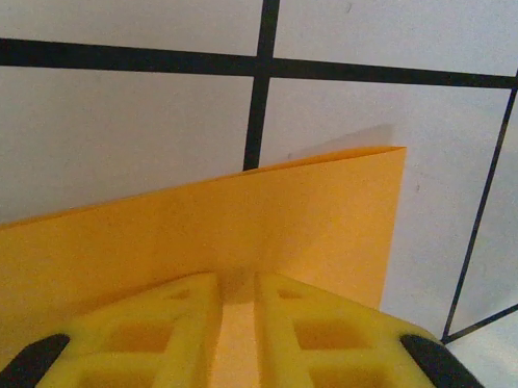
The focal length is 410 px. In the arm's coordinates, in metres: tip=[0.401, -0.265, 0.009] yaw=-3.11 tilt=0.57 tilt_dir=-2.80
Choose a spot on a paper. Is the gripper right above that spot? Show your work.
Paper: pixel (309, 221)
Going straight down, the gripper lands at: (232, 290)
Offset right in the picture: about 0.021 m
Offset up in the picture: about 0.013 m
Picture right, in the arm's axes = (cos(yaw), sin(yaw)) = (cos(-3.11), sin(-3.11)) = (-1.000, -0.032)
Picture up, in the arm's axes = (-sin(yaw), cos(yaw)) = (0.032, -1.000)
Move = offset right * picture right + offset up * picture up = 0.021 * (-1.000, -0.032) + 0.013 * (0.032, -1.000) = (-0.021, -0.014) m
New position = tip + move = (0.401, -0.265) + (-0.021, -0.014) = (0.380, -0.279) m
Length of the move = sqrt((-0.021)^2 + (-0.014)^2) = 0.025 m
Lined up (within 0.02 m)? 0.025 >= 0.02, so no
